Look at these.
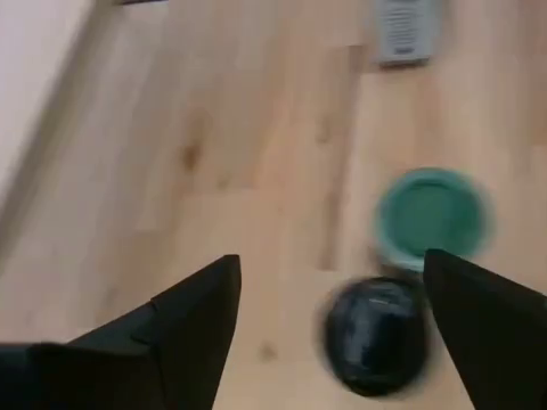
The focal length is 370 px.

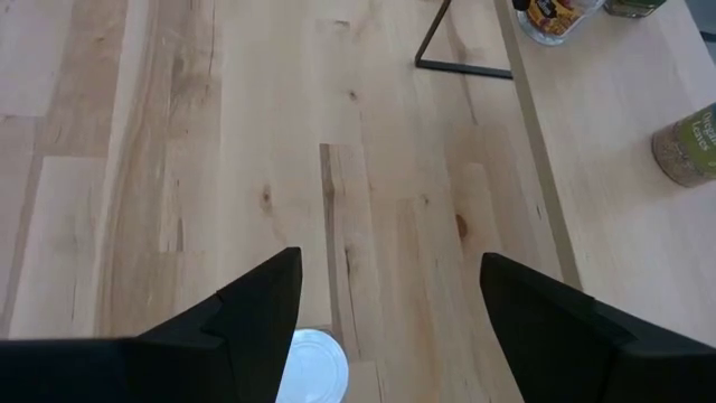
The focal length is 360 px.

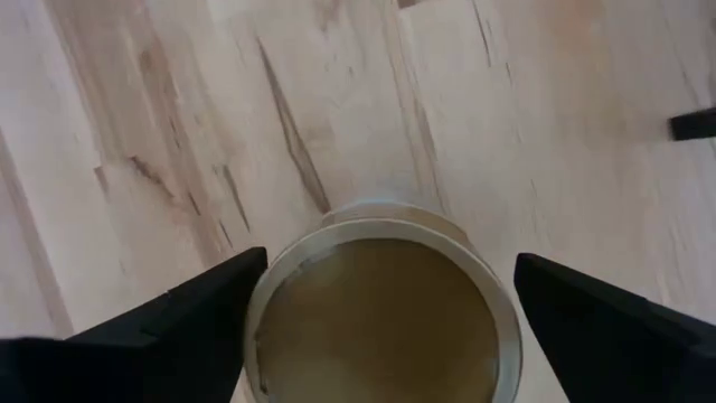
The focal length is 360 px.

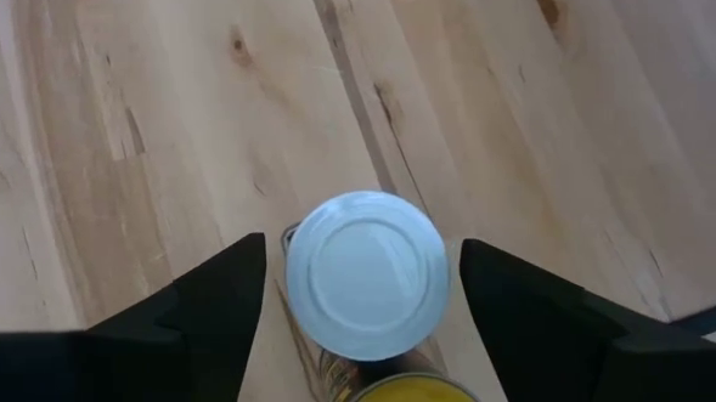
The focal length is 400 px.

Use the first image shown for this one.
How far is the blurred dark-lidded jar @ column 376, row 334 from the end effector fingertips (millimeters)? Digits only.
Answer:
41
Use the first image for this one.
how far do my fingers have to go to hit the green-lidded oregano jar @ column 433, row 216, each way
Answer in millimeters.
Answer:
right: 42 / up: 3 / forward: 38
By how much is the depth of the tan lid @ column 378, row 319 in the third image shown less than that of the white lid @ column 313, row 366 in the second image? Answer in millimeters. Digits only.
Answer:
111
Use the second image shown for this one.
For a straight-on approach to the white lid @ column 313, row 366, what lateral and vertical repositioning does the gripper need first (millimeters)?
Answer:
left: 34 / down: 88
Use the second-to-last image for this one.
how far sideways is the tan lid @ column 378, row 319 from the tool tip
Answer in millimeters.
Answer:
left: 6
